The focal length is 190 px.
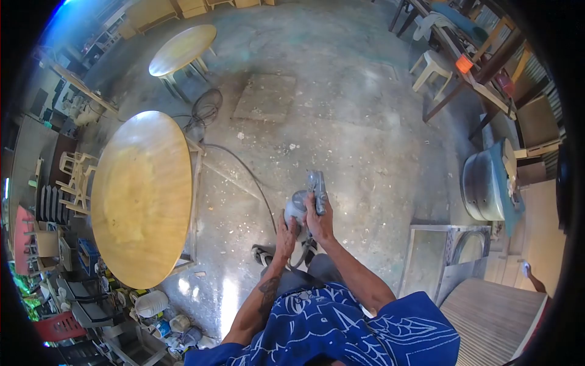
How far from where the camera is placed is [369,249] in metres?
1.193

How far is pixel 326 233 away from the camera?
418mm

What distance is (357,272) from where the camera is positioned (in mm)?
374

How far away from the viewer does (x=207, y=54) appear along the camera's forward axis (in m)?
1.551

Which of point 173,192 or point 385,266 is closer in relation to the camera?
point 173,192

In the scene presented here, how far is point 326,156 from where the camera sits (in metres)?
1.338

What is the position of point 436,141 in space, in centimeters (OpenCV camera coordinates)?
(135.2, -41.8, 124.8)

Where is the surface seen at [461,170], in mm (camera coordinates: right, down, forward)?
(1579, -154, 1128)

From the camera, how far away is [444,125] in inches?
47.07

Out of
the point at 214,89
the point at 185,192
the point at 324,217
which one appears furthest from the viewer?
the point at 214,89

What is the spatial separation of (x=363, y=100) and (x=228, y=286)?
1871 mm

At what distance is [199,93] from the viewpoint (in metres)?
1.458

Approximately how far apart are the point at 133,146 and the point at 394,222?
189.8 cm

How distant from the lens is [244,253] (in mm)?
1271

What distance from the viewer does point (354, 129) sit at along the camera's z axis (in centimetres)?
134.3

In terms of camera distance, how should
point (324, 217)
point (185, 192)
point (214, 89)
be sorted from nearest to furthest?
point (324, 217)
point (185, 192)
point (214, 89)

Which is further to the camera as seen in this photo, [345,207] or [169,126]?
[345,207]

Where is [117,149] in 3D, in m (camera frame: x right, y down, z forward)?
(-1.157, -0.261, 0.859)

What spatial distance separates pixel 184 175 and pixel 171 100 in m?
1.128

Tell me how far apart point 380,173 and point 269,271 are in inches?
45.95

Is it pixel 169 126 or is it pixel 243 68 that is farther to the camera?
pixel 243 68

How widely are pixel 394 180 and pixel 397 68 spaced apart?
47.66 inches

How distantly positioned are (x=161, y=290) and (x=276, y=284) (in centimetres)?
159.2
